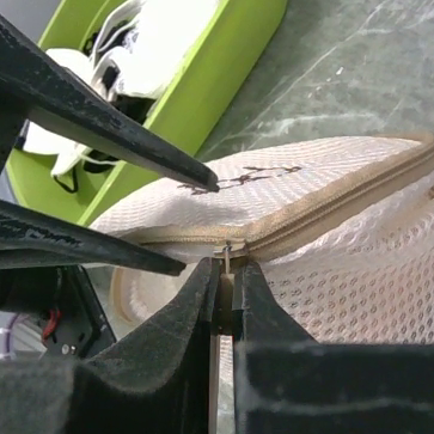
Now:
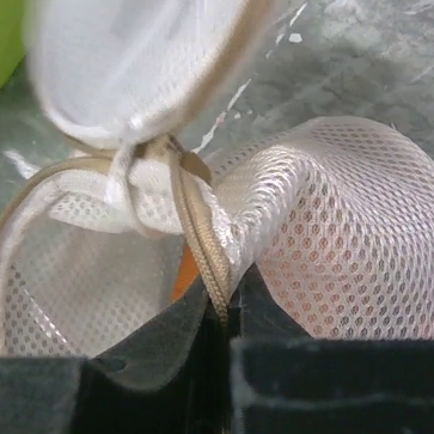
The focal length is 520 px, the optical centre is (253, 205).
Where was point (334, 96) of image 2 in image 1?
hidden
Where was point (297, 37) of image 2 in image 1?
hidden
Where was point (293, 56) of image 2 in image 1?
hidden
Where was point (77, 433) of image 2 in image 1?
on the gripper
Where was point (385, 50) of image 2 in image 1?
out of view
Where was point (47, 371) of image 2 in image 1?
on the gripper
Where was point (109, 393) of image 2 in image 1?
on the gripper
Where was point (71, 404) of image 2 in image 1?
on the gripper
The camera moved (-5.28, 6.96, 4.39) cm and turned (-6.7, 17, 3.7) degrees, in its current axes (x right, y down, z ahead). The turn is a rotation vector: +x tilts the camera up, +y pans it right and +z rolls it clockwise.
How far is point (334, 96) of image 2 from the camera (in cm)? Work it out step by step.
Match in image 1: hidden, so can't triangulate
Depth ~ 30.8 cm
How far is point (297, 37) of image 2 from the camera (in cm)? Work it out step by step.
Match in image 1: hidden, so can't triangulate
Depth ~ 32.3 cm
